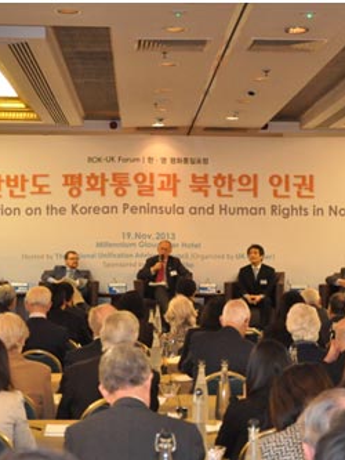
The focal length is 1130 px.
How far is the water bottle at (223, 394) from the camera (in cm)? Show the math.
Opposite edges: (225, 360), (220, 420)
Actual size ≈ 31.1 cm
Apparent size = √((225 − 220)² + (420 − 360)²) = 60 px
Distance = focal length × actual size ÷ apparent size = 1130 × 31.1 ÷ 60 = 585.7 cm
